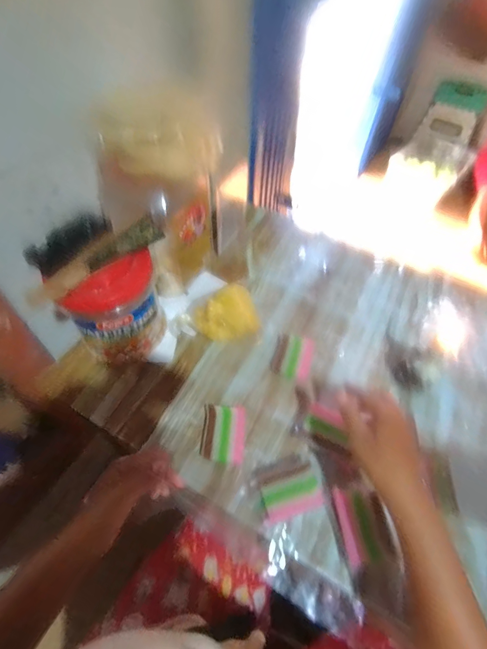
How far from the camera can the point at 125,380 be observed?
0.546 meters

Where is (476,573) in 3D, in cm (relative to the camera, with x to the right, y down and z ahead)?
(28.3, 30.3, 42.1)

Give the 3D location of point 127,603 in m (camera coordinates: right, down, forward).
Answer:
(-0.170, 0.409, 0.508)

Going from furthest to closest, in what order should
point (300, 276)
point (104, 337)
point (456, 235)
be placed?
point (456, 235)
point (300, 276)
point (104, 337)

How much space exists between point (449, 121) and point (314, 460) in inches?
100.19

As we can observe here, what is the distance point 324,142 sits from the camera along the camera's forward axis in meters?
2.326

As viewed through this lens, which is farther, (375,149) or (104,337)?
(375,149)

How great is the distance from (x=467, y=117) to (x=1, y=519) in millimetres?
2885

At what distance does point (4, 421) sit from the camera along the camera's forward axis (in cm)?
70.3

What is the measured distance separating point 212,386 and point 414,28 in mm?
2424

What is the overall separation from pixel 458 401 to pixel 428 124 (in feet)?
7.763

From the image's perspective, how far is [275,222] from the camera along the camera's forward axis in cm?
80.2

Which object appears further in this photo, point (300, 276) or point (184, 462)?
point (300, 276)

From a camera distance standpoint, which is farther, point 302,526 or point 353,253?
point 353,253

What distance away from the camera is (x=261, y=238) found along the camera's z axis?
2.495 ft

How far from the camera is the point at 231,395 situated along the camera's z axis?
54.5cm

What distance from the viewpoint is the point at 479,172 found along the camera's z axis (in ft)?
7.058

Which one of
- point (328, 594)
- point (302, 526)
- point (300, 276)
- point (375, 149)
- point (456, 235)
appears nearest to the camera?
point (328, 594)

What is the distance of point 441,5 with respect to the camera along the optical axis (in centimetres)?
181.6

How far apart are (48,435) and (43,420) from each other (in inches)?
1.59

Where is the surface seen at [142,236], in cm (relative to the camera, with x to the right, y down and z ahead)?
(-13.8, -12.0, 47.1)

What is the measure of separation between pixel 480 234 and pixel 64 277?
1942 mm

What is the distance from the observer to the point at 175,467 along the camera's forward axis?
1.557 ft
